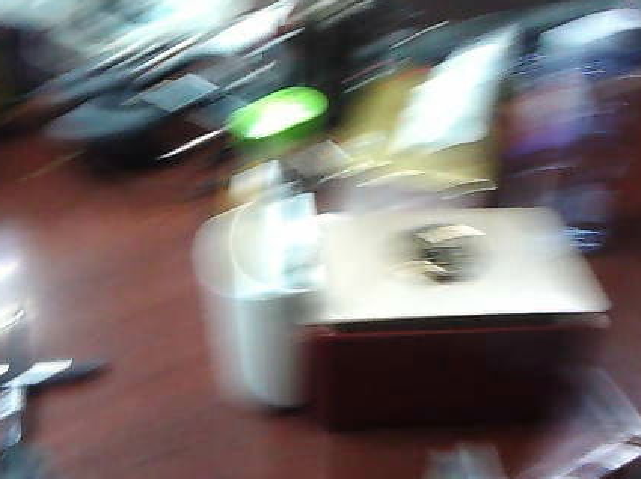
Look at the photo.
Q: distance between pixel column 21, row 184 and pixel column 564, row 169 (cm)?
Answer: Roughly 44.9 cm in a straight line.
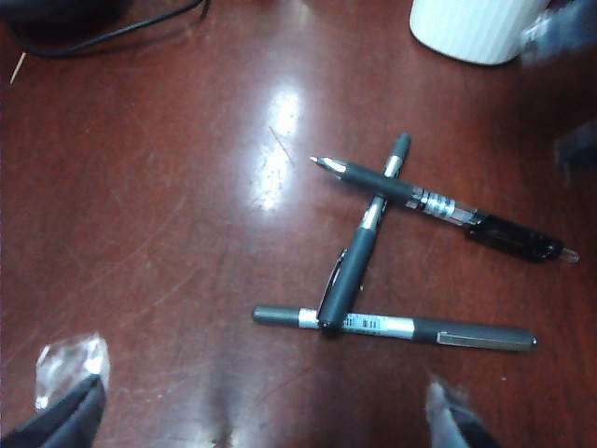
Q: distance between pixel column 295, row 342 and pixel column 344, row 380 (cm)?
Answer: Roughly 3.0 cm in a straight line.
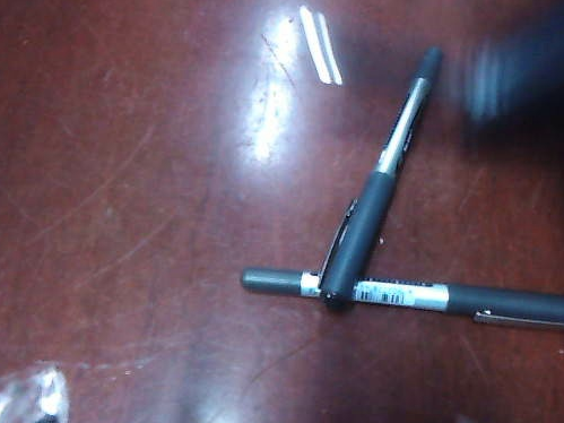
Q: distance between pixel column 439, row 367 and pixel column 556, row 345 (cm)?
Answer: Roughly 4.6 cm in a straight line.
